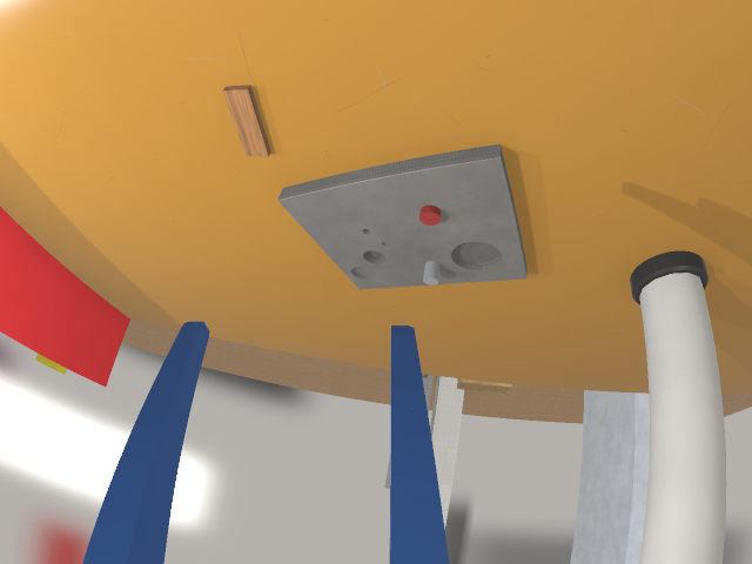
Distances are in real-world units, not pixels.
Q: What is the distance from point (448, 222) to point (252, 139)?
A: 17 centimetres.
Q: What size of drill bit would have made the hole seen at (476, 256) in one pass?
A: 5 centimetres.
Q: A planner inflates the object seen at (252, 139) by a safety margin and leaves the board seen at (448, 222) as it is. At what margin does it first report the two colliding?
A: 4 centimetres.
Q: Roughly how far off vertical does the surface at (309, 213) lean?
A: 90 deg.
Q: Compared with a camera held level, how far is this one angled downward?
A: 28 deg.
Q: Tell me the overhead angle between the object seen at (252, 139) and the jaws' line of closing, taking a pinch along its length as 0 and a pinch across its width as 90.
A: 90 deg.
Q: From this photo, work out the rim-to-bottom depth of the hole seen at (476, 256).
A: 1 centimetre.
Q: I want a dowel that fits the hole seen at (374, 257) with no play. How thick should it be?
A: 2 centimetres.
